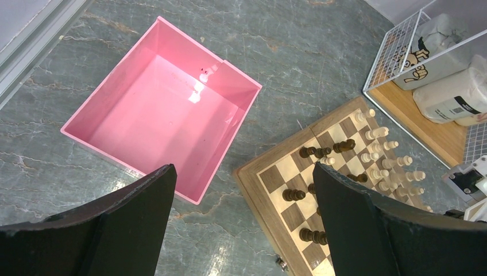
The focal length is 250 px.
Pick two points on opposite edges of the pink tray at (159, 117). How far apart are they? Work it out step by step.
Real size ≈ 16.6 cm
Edges: (127, 170), (200, 45)
Apparent size = √((200 - 127)² + (170 - 45)²) = 145 px
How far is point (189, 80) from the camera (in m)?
0.361
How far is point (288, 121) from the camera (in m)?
0.414
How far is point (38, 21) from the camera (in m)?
0.308
